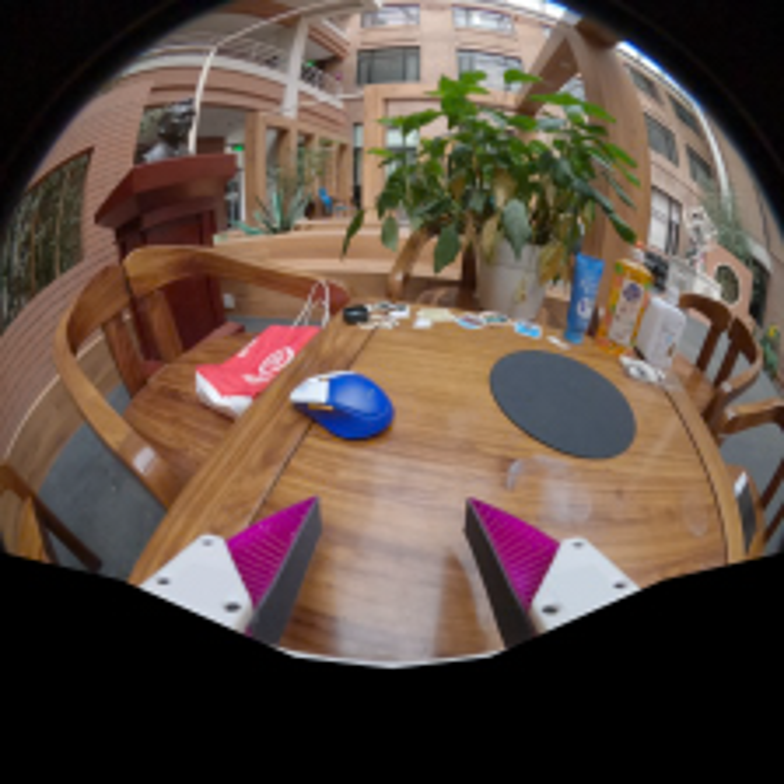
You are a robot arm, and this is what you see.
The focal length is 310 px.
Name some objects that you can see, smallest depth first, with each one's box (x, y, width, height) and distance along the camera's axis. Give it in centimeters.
- blue computer mouse: [290, 371, 106, 67]; 27.2 cm
- round black mat: [490, 350, 147, 108]; 33.0 cm
- orange bottle: [595, 259, 59, 95]; 37.1 cm
- blue tube: [564, 252, 42, 91]; 40.1 cm
- black key fob: [343, 304, 25, 22]; 48.0 cm
- wooden chair: [56, 245, 262, 263]; 49.6 cm
- red and white bag: [196, 284, 133, 132]; 53.2 cm
- wooden chair: [388, 228, 92, 84]; 113.5 cm

